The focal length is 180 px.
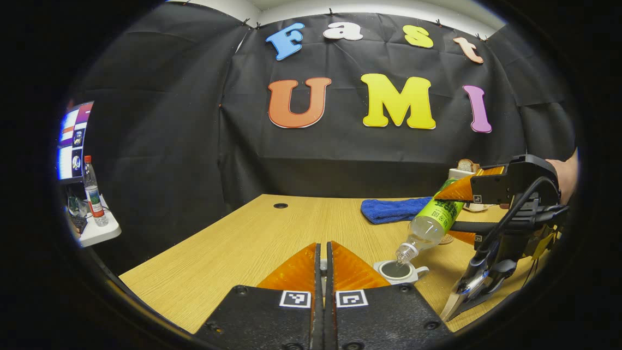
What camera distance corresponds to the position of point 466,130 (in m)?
0.55

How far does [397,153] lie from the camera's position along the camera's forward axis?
0.65m

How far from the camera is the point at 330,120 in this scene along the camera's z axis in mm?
703

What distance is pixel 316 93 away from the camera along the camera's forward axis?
27.91 inches

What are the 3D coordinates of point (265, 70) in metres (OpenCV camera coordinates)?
(-0.247, -0.619, 0.744)

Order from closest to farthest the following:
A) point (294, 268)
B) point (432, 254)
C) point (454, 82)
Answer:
point (294, 268) → point (432, 254) → point (454, 82)

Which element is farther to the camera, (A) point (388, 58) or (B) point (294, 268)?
(A) point (388, 58)

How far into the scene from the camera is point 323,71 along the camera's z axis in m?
0.69

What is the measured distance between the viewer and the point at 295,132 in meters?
0.74

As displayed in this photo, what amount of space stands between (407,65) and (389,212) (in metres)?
0.77

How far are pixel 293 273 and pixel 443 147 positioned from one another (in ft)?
2.62

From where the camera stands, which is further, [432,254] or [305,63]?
[305,63]

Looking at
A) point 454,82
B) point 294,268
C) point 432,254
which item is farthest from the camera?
point 454,82

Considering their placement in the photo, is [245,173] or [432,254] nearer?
[432,254]

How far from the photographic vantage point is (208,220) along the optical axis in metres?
0.73

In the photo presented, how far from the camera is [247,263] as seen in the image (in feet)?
0.88

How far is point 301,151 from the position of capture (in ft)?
2.41

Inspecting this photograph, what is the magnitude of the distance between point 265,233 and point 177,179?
520mm

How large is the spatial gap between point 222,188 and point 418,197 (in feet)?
3.09

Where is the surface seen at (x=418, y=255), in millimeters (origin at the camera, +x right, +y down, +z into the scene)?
(211, 186, 264)

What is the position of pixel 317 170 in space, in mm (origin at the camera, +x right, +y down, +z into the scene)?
(28, -23, 725)

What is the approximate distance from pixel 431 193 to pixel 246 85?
108.1 cm

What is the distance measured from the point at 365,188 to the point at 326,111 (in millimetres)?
405
